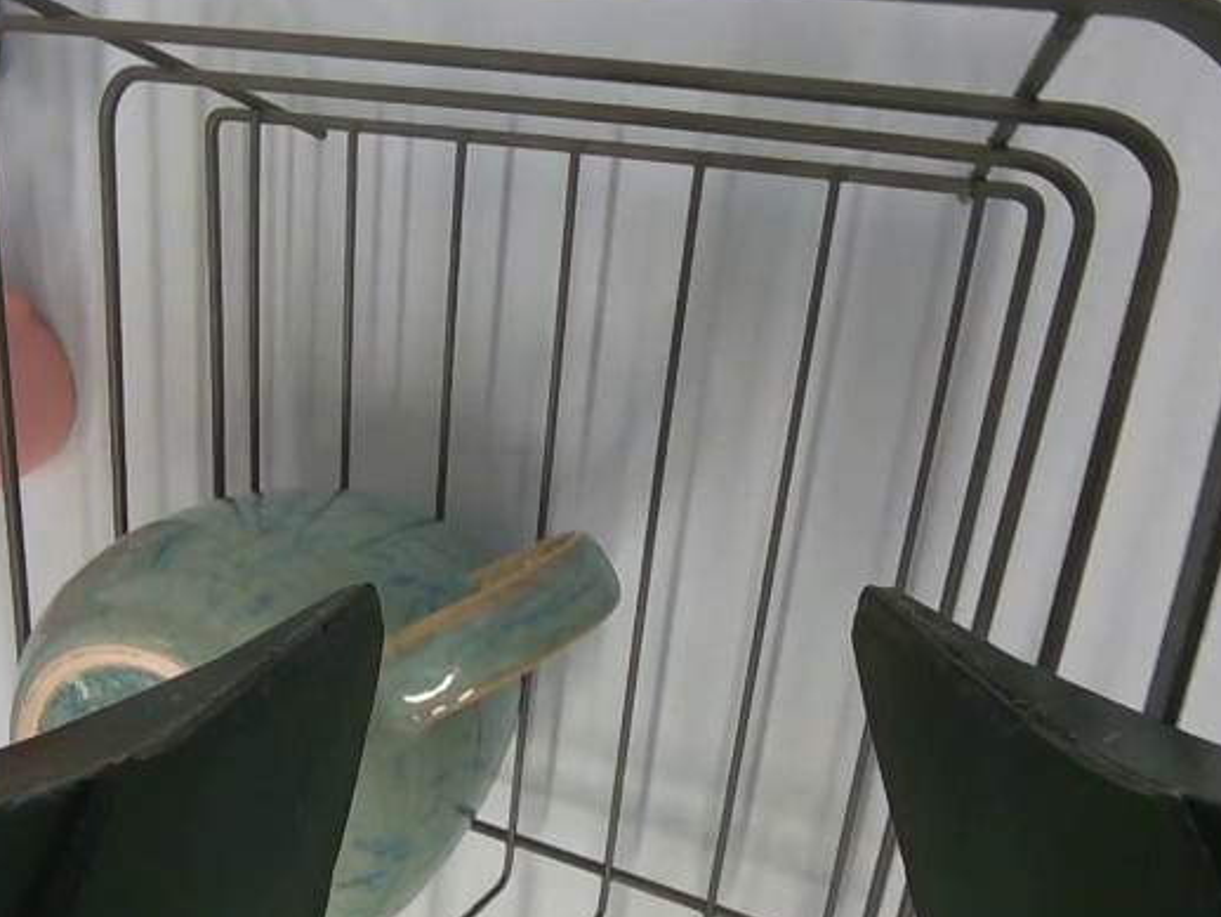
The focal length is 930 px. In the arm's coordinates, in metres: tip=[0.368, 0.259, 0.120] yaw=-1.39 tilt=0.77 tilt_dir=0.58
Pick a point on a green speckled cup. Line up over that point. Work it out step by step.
Green speckled cup: at (218, 574)
Spot straight below the gripper: (755, 496)
Offset right in the image ≈ -0.084 m
Offset up in the image ≈ -0.003 m
Image right, in the arm's axes = (cos(yaw), sin(yaw)) = (cos(-1.39), sin(-1.39)) = (0.180, -0.984)
Image up, in the arm's axes = (-sin(yaw), cos(yaw)) = (0.984, 0.180)
Move = offset right · image right + offset up · image up = -0.084 · (0.180, -0.984) + (-0.003) · (0.984, 0.180) = (-0.018, 0.082) m
New position = tip + move = (0.368, 0.259) + (-0.018, 0.082) = (0.350, 0.341) m
Length of the move = √((-0.018)² + 0.082²) = 0.084 m
Lined up before moving (within 0.02 m)? 0.084 ≥ 0.02, so no
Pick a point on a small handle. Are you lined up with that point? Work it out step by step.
Small handle: at (543, 597)
Spot straight below the gripper: (755, 496)
Offset right in the image ≈ -0.026 m
Offset up in the image ≈ -0.009 m
Image right, in the arm's axes = (cos(yaw), sin(yaw)) = (cos(-1.39), sin(-1.39)) = (0.180, -0.984)
Image up, in the arm's axes = (-sin(yaw), cos(yaw)) = (0.984, 0.180)
Move = offset right · image right + offset up · image up = -0.026 · (0.180, -0.984) + (-0.009) · (0.984, 0.180) = (-0.014, 0.024) m
New position = tip + move = (0.368, 0.259) + (-0.014, 0.024) = (0.354, 0.283) m
Length of the move = √((-0.014)² + 0.024²) = 0.028 m
Lined up (within 0.02 m)? 0.028 ≥ 0.02, so no
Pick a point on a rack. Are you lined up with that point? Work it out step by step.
Rack: at (484, 102)
Spot straight below the gripper: (755, 496)
Offset right in the image ≈ -0.068 m
Offset up in the image ≈ 0.100 m
Image right, in the arm's axes = (cos(yaw), sin(yaw)) = (cos(-1.39), sin(-1.39)) = (0.180, -0.984)
Image up, in the arm's axes = (-sin(yaw), cos(yaw)) = (0.984, 0.180)
Move = offset right · image right + offset up · image up = -0.068 · (0.180, -0.984) + 0.100 · (0.984, 0.180) = (0.086, 0.085) m
New position = tip + move = (0.368, 0.259) + (0.086, 0.085) = (0.454, 0.344) m
Length of the move = √(0.086² + 0.085²) = 0.121 m
Lined up (within 0.02 m)? 0.121 ≥ 0.02, so no
